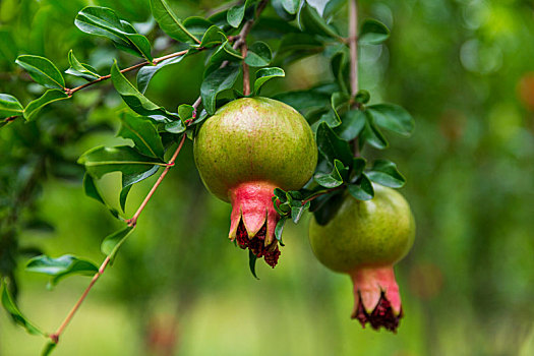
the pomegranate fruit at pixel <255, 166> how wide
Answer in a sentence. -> I'd put it at 63 millimetres.
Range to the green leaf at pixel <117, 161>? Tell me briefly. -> Depth: 391 millimetres.
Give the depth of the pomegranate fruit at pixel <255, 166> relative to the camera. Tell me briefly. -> About 405 millimetres from the camera.
